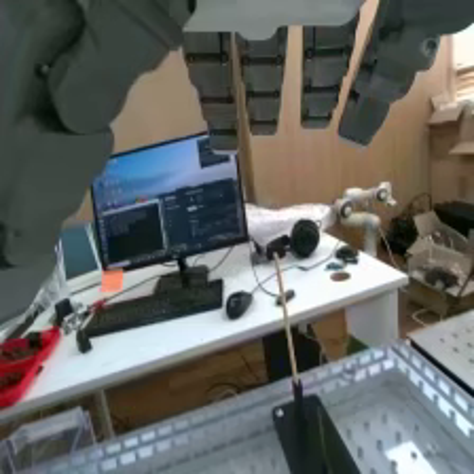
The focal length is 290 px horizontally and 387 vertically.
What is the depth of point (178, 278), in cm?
110.7
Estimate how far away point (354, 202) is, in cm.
265.5
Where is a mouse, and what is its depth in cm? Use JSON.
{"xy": [238, 303], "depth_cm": 80.8}
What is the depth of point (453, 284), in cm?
187.6
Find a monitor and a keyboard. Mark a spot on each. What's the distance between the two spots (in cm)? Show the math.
Monitor: pixel (176, 199), depth ≈ 105.6 cm
Keyboard: pixel (168, 305), depth ≈ 91.7 cm
Offset across the image ≈ 26.5 cm
Depth offset = 105.6 − 91.7 = 13.9 cm
Total distance = √(offset across the image² + depth offset²) = √(26.5² + 13.9²) = 29.9 cm
